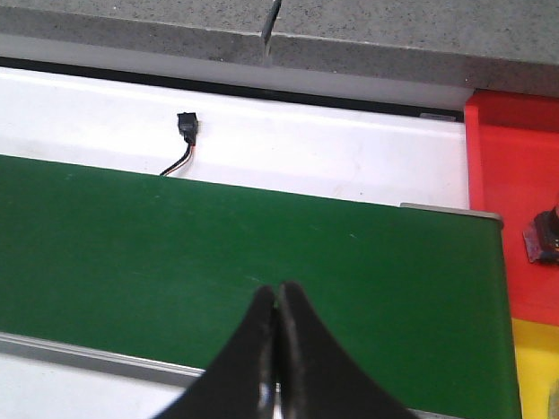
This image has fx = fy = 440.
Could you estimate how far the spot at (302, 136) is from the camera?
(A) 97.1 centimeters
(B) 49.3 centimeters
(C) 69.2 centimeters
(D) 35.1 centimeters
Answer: B
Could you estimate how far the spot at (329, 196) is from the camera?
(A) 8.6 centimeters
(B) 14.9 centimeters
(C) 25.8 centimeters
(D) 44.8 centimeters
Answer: D
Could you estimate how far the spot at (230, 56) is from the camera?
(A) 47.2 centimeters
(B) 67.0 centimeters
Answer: A
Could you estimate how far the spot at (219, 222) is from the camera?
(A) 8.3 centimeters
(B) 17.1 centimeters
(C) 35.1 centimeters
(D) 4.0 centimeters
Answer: C
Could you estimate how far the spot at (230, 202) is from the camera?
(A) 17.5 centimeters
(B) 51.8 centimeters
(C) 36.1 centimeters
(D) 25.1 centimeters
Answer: C
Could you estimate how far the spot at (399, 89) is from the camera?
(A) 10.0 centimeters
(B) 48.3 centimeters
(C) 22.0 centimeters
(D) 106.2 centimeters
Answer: B
